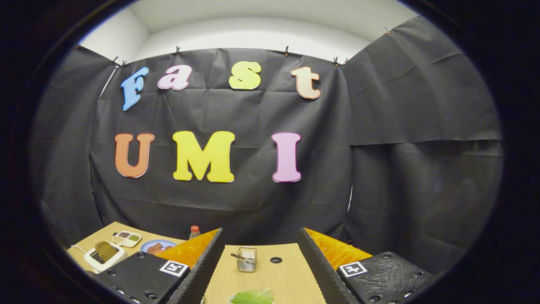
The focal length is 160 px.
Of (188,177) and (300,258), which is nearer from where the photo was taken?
(300,258)

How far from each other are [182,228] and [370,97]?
1379 millimetres

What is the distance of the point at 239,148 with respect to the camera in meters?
0.829

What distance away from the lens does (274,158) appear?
2.772 feet

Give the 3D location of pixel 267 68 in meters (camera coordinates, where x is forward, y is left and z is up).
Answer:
(0.886, 0.014, 0.612)

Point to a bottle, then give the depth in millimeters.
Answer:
(195,231), 457 millimeters

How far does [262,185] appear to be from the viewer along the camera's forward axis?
0.822m

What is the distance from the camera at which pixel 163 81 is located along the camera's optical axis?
2.404 feet

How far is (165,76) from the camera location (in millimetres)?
735

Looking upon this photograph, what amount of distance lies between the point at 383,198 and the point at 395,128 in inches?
14.97

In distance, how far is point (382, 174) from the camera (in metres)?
0.630

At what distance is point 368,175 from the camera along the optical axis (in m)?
0.728

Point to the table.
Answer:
(286, 285)

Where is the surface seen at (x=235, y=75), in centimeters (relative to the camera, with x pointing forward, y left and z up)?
(83.9, 20.2, 53.0)

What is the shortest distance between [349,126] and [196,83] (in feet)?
3.218

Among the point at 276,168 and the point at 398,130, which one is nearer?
the point at 398,130

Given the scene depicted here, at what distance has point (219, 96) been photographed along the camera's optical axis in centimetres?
82.1

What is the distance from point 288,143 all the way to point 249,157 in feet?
0.735
